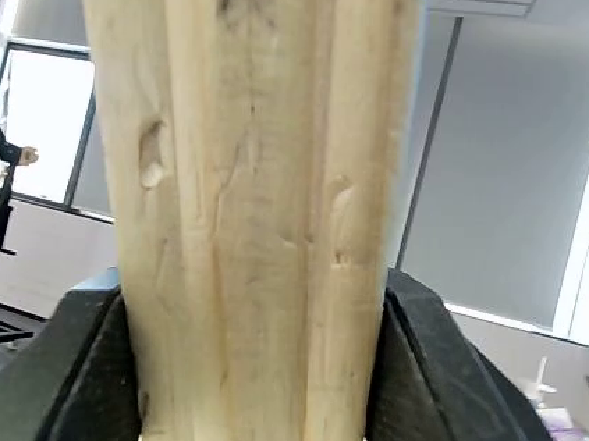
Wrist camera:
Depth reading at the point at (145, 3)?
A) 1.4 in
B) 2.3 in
B
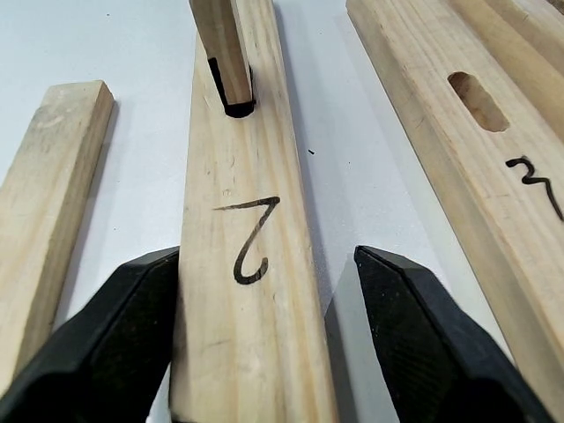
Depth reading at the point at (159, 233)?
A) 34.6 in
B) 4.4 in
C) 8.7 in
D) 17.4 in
B
